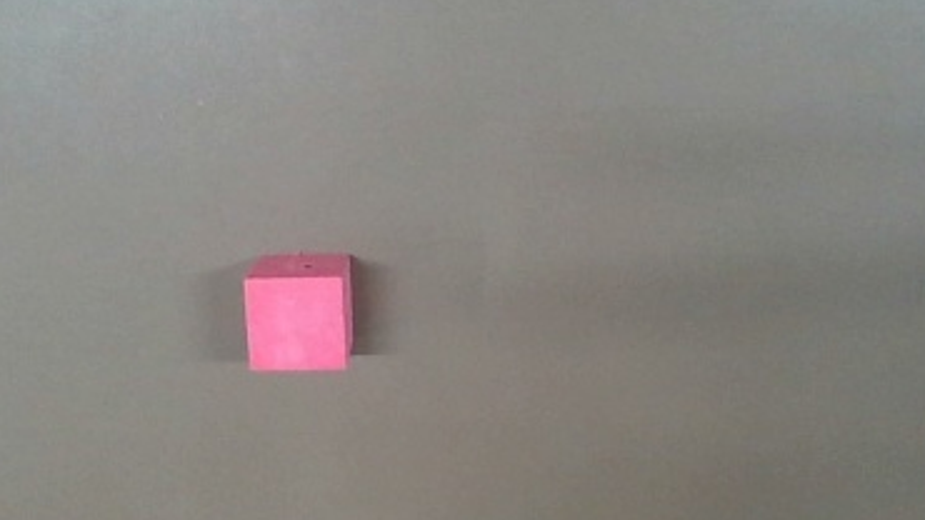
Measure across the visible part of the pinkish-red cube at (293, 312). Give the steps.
Real size ≈ 6.7 cm
Edge pixels: (243, 312), (353, 312)
Size in pixels = 353 - 243 = 110 px
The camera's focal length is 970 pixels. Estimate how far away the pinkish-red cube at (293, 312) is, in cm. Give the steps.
Distance from the camera = focal length × real size / size in pixels = 970 × 6.7 / 110 = 59.1 cm
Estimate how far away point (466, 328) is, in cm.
64.9
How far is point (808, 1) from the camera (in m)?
0.603
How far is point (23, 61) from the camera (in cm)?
61.5
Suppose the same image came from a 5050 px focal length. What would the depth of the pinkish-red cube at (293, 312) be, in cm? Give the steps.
Distance from the camera = focal length × real size / size in pixels = 5050 × 6.7 / 110 = 307.6 cm
